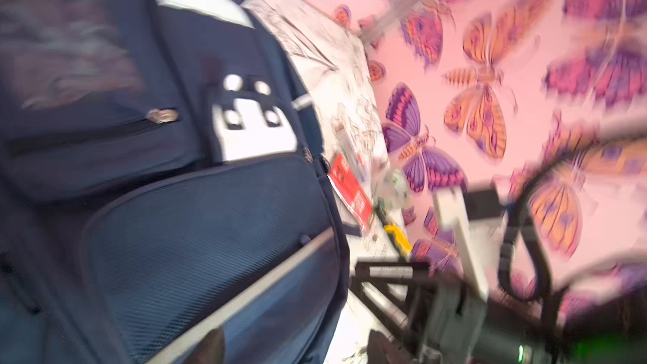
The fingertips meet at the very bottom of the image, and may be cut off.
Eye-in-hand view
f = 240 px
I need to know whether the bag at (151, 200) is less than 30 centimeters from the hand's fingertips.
yes
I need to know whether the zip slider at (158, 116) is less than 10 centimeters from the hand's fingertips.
no
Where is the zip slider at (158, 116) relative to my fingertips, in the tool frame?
left by 11.2 centimeters, up by 6.2 centimeters, forward by 15.2 centimeters
